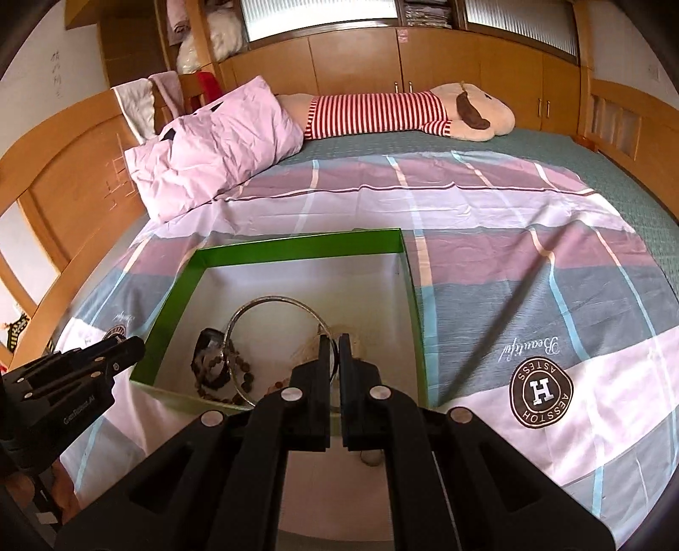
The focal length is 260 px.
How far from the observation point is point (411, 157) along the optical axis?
2.010 ft

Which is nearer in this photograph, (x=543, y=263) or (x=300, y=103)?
(x=543, y=263)

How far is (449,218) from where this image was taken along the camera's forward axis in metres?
0.415

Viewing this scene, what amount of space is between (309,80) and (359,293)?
1.121m

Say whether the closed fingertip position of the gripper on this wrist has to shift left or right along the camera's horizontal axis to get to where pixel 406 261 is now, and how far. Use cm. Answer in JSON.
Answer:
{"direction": "right", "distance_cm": 7.1}

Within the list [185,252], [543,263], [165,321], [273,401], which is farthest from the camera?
[185,252]

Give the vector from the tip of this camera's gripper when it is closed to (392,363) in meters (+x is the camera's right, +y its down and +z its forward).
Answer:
(0.058, 0.052, 0.123)

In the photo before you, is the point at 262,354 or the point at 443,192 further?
the point at 443,192

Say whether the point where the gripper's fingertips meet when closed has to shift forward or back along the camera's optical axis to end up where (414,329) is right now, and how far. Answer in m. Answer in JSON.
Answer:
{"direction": "forward", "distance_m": 0.091}

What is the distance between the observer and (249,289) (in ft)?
1.186

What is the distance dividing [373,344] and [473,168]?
0.544m

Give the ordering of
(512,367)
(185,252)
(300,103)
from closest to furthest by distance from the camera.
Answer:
(512,367)
(185,252)
(300,103)

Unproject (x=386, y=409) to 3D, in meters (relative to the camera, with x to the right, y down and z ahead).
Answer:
(0.015, 0.040, 0.070)

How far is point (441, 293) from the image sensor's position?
1.001 feet

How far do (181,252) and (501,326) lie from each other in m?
0.565

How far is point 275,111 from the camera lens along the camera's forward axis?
2.273ft

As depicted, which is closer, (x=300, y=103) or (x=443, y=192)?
(x=443, y=192)

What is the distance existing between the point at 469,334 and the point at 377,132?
86.8 centimetres

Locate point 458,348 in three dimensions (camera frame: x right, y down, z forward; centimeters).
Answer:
(13.1, 7.7, 25.0)

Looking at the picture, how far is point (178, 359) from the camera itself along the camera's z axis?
0.897ft

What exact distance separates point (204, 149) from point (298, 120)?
0.412m

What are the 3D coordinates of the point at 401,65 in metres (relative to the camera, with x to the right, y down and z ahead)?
(0.295, -0.939, 0.852)

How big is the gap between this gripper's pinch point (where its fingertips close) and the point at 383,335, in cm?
16.0

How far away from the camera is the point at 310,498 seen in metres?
0.165

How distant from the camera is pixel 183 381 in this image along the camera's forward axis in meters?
0.265

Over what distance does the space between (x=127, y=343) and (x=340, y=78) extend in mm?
1243

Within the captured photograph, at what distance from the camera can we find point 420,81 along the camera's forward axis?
2.931ft
